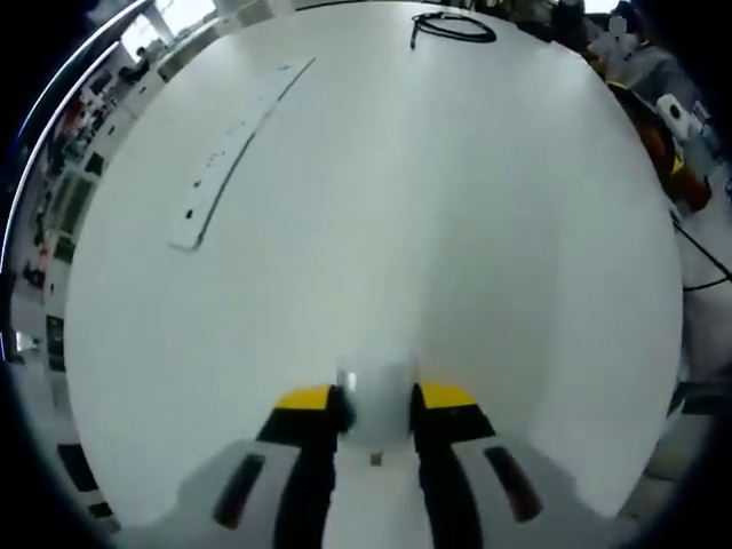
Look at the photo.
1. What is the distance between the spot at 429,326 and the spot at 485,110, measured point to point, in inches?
8 inches
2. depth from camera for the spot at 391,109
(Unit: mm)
182 millimetres
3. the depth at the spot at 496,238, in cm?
15 centimetres
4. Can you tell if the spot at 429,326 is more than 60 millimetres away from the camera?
yep
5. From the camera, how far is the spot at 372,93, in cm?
19 centimetres
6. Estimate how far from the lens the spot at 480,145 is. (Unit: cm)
16 centimetres
